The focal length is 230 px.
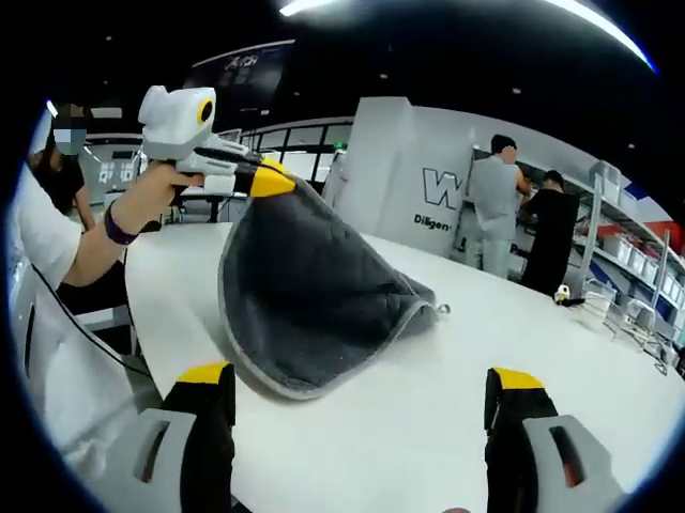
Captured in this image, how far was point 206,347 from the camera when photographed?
0.178 metres

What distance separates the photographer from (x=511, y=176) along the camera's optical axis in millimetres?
1368

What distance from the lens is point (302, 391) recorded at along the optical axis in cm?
15.7

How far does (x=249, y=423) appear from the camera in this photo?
4.70 inches

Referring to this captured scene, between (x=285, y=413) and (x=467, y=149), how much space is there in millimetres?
3066

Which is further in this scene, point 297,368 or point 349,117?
point 349,117

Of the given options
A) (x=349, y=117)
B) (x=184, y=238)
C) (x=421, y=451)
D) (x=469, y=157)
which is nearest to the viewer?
(x=421, y=451)

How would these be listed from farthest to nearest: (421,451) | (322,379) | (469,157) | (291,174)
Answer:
(469,157), (291,174), (322,379), (421,451)

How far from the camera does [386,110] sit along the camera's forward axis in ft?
8.234

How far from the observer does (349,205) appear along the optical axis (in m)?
2.957

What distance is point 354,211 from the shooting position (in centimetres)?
294.3

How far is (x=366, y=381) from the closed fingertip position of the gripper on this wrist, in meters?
0.089

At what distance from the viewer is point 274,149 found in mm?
4262

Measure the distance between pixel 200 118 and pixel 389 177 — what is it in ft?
9.229

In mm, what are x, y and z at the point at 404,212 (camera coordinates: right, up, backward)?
(629, 706, -2817)

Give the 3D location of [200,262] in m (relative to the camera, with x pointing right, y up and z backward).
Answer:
(-0.305, 0.009, -0.372)

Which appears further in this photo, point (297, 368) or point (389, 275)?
point (389, 275)

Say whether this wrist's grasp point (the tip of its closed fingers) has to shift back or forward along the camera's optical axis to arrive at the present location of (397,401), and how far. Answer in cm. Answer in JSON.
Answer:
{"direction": "forward", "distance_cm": 4.9}

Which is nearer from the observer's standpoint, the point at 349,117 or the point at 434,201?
the point at 434,201

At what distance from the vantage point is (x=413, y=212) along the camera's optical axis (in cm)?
276.2

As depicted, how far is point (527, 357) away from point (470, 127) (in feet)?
9.870

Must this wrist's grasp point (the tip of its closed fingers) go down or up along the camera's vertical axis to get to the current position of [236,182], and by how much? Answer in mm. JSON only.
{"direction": "up", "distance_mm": 140}

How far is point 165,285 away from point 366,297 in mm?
299

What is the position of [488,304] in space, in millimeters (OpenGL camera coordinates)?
(352, -98, -518)

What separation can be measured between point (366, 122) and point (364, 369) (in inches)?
126.74

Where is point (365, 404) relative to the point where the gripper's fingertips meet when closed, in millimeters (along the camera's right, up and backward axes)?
(-3, -63, -41)

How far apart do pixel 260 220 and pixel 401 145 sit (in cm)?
300.0
